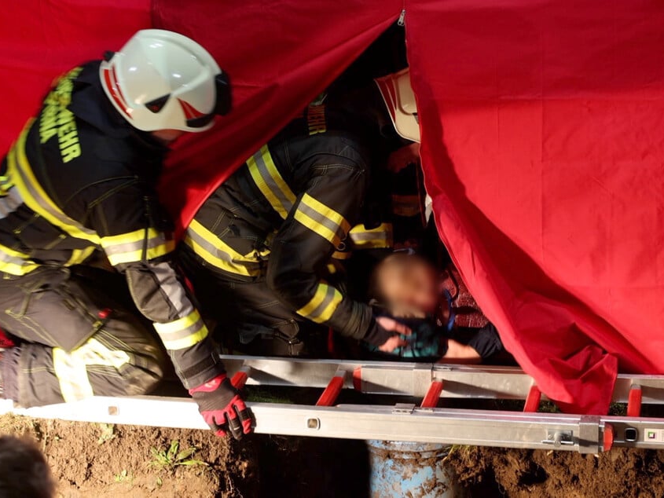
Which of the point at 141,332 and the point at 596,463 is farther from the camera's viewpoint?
the point at 596,463

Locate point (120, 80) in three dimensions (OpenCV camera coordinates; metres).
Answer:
(-0.71, -0.57, 2.39)

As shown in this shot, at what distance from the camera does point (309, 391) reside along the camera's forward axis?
3856 millimetres

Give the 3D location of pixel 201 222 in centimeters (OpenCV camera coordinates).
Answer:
(-52, -10, 283)

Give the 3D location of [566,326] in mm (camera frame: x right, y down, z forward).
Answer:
(838, 276, 2518)

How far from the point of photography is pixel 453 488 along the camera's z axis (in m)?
3.51

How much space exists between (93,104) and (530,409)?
1.87 m

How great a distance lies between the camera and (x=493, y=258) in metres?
2.52

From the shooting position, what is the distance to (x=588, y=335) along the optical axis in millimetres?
2534

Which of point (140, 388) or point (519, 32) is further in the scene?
point (140, 388)

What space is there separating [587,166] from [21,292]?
2104mm

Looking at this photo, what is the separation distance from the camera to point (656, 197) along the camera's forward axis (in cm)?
234

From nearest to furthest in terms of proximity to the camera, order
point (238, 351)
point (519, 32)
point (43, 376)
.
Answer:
point (519, 32) < point (43, 376) < point (238, 351)

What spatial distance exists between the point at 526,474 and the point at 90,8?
3.06 m

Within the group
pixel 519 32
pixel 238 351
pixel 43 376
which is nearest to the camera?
pixel 519 32

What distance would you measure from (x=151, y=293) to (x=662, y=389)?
185 centimetres

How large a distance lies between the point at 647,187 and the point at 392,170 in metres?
1.03

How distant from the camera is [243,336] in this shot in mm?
3212

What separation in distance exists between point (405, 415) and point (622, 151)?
45.5 inches

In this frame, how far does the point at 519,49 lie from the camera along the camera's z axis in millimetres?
2328

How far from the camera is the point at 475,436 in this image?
8.06ft

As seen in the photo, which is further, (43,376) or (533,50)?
(43,376)

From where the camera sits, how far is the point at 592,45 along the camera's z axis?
2281 millimetres
